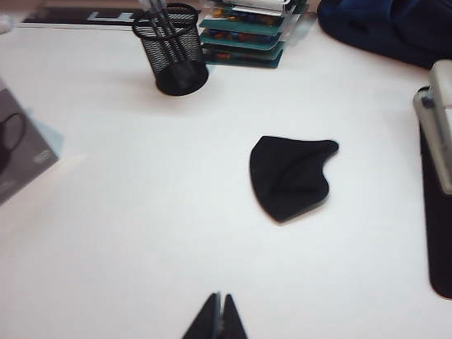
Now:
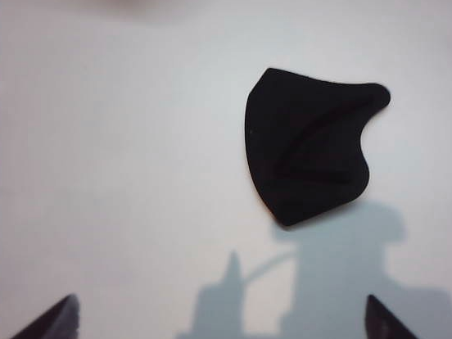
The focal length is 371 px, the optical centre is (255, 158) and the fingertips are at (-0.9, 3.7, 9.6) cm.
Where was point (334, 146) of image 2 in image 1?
[306, 173]
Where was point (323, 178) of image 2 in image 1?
[301, 191]
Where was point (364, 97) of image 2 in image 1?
[322, 147]
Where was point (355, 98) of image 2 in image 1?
[317, 148]
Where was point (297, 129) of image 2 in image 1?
[283, 166]
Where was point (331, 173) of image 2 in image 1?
[305, 187]
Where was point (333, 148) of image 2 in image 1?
[305, 174]
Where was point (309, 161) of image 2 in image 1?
[291, 182]
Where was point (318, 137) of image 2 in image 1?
[296, 169]
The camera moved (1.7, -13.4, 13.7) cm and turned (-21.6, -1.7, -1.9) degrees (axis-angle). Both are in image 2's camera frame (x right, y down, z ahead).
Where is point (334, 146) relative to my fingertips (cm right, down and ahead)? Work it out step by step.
Same point in image 1: (306, 173)
Lens distortion: small
Without the rotation = (306, 173) rotated by (21.6, 1.7, 1.9) degrees = (323, 30)
Shift in y = 30 - 146 = -116 px
Pixels from centre = 30 - 158 = -128 px
Depth = (focal length * move down - pixels from centre * move ahead) / shift = (371 * (-13.4) - (-128) * 13.7) / (-116) = (-4971.4 - (-1753.6)) / (-116) = -3217.8 / (-116) = 27.7 cm
Right of the camera = (x - centre x) * depth / focal length = (334 - 255) * 27.7 / 371 = 5.9 cm
Down from the camera = (y - centre y) * depth / focal length = (146 - 158) * 27.7 / 371 = -0.9 cm
From the fingertips = (right, down, depth) - fingertips = (5.9, -0.9, 27.7) - (-0.9, 3.7, 9.6) = (6.8, -4.6, 18.1) cm
Between the fingers? no
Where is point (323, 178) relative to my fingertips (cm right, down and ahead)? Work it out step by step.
Same point in image 1: (301, 191)
Lens distortion: small
Without the rotation = (301, 191) rotated by (21.6, 1.7, 1.9) degrees = (316, 50)
Shift in y = 50 - 178 = -128 px
Pixels from centre = 50 - 158 = -108 px
Depth = (focal length * move down - pixels from centre * move ahead) / shift = (371 * (-13.4) - (-108) * 13.7) / (-128) = (-4971.4 - (-1479.6)) / (-128) = -3491.8 / (-128) = 27.3 cm
Right of the camera = (x - centre x) * depth / focal length = (323 - 255) * 27.3 / 371 = 5.0 cm
Down from the camera = (y - centre y) * depth / focal length = (178 - 158) * 27.3 / 371 = 1.5 cm
From the fingertips = (right, down, depth) - fingertips = (5.0, 1.5, 27.3) - (-0.9, 3.7, 9.6) = (5.9, -2.2, 17.7) cm
Between the fingers? no
